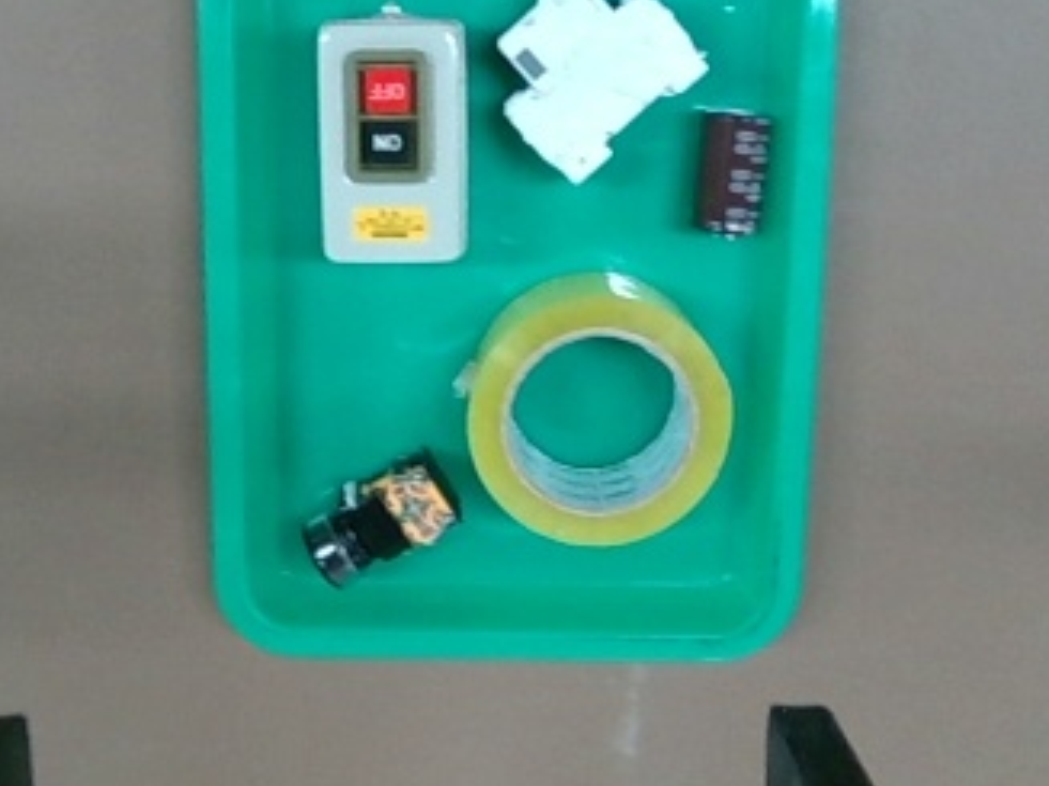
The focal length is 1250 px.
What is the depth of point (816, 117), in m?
0.522
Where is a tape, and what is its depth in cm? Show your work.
Location: (579, 505)
Edge pixels: (502, 505), (685, 321)
Apparent span = sqrt((685 - 502)^2 + (505 - 321)^2) = 260 px
Real span: about 11.0 cm
Distance = focal length * real span / apparent span = 1250 * 11.0 / 260 = 52.9 cm
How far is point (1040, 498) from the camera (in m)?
0.580
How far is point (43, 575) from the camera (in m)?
0.587
